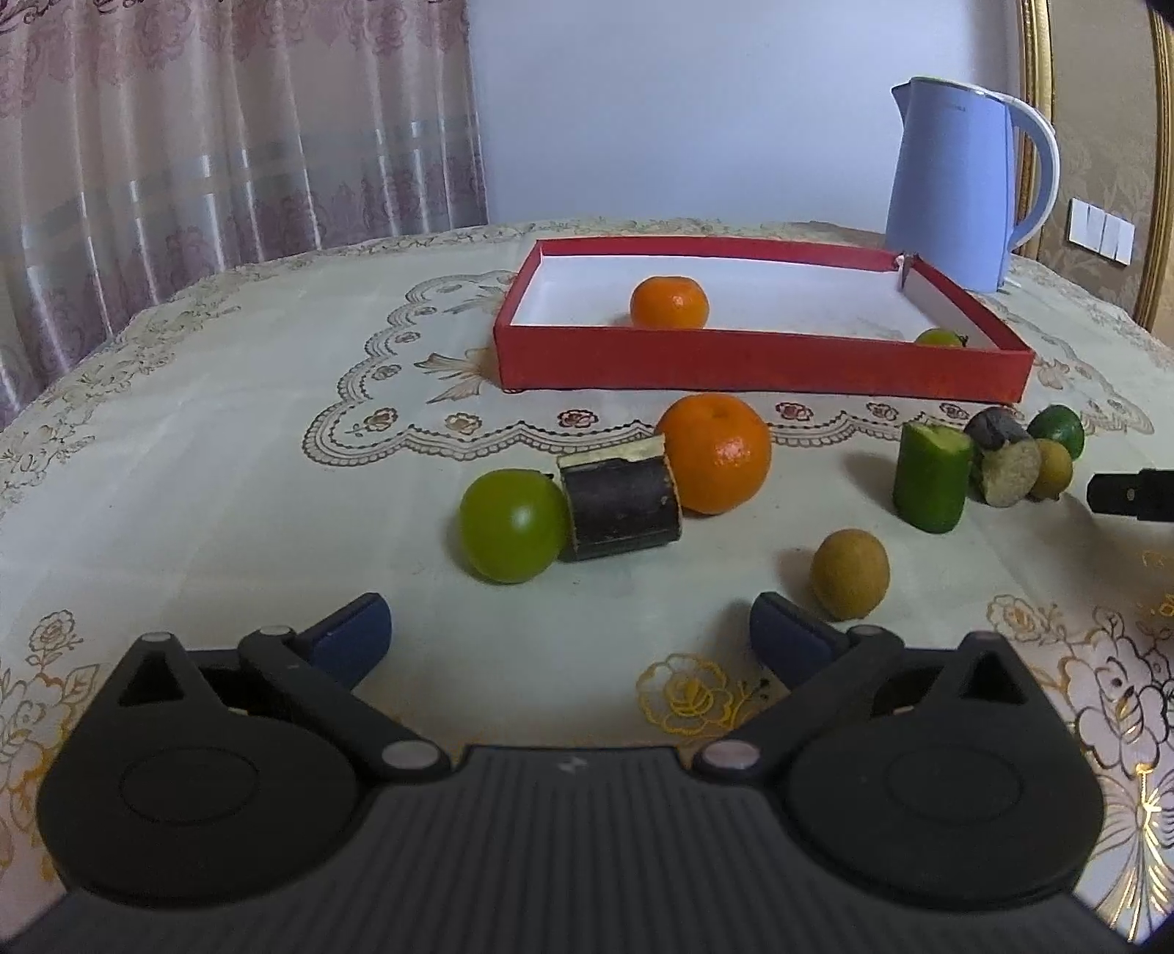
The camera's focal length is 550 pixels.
Hey, how wide's the green tomato seen at x=515, y=521 in cm? Answer: 3.2 centimetres.
How far are the green tomato seen at x=515, y=521 and the orange seen at x=715, y=439 from each other in cm? Answer: 7.0 centimetres.
For my depth test, please say which of the green tomato seen at x=515, y=521 and the red tray is the farther object. Answer: The red tray.
